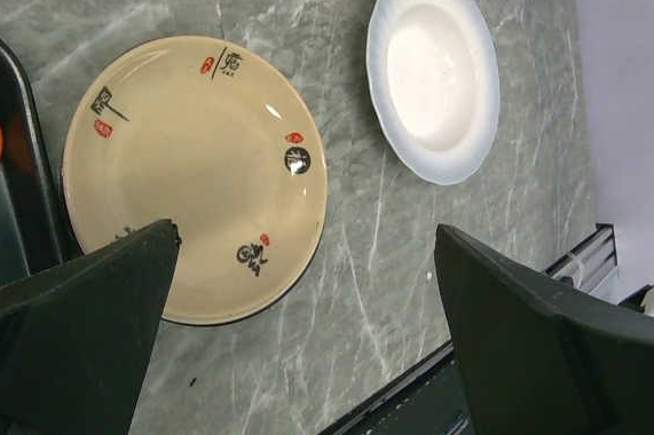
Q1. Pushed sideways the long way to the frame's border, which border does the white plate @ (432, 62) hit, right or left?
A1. Left.

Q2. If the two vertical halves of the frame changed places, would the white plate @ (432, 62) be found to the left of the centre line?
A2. Yes.

